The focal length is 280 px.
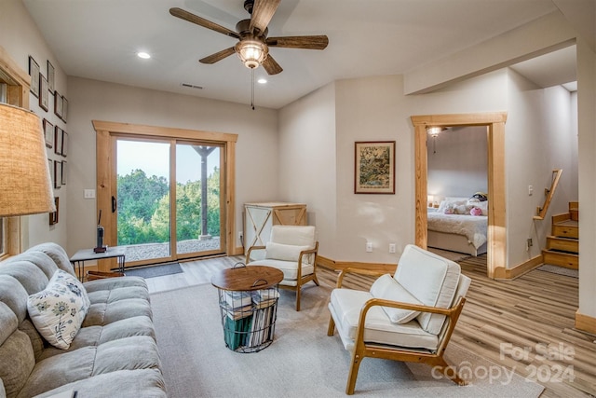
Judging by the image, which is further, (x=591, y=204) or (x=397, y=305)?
(x=591, y=204)

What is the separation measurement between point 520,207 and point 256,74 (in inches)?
167

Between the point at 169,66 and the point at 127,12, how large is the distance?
1.12 meters

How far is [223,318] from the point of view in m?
2.26

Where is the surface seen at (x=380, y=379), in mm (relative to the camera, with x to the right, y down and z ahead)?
(558, 1223, 1876)

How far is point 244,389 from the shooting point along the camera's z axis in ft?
5.85

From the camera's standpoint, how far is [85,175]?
4023mm

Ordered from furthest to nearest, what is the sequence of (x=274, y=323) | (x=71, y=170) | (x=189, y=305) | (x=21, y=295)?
1. (x=71, y=170)
2. (x=189, y=305)
3. (x=274, y=323)
4. (x=21, y=295)

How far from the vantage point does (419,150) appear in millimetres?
3947

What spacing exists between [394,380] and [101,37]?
4.18 metres

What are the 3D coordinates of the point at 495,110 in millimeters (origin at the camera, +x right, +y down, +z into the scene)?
(2686, -1201, 3762)

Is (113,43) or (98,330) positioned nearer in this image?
(98,330)

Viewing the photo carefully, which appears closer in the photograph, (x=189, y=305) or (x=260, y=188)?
(x=189, y=305)

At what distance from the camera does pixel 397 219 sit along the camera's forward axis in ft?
13.3

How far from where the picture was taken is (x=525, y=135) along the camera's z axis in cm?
411

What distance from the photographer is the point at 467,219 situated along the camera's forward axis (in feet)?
17.0

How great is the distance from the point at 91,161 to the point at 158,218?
126 cm

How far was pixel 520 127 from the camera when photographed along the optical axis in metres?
3.99

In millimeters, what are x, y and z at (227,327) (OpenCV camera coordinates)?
(-564, 1031, 2223)

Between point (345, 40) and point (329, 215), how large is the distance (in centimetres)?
241

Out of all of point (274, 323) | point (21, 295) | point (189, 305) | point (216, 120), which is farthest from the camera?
point (216, 120)

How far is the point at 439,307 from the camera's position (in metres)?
1.75

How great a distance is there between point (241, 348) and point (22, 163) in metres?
1.88
